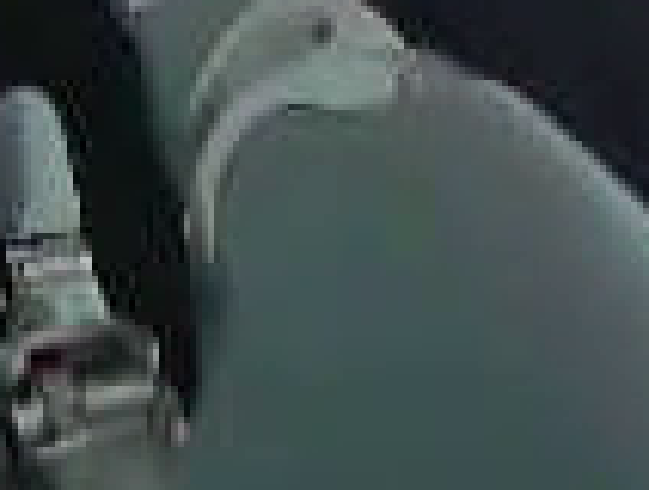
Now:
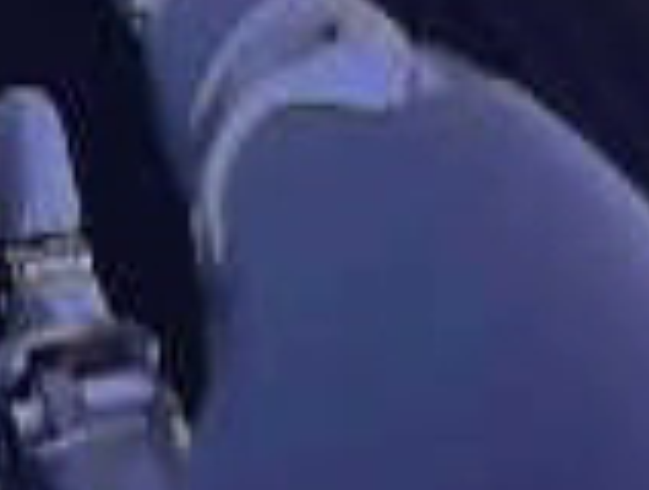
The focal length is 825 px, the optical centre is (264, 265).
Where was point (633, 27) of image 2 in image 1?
[602, 32]
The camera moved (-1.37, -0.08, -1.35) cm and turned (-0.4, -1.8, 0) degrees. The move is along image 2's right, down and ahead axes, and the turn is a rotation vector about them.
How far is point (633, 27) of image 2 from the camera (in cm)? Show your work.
Same point in image 1: (602, 32)
Lens distortion: too large to triangulate
Estimated depth ≈ 126.4 cm
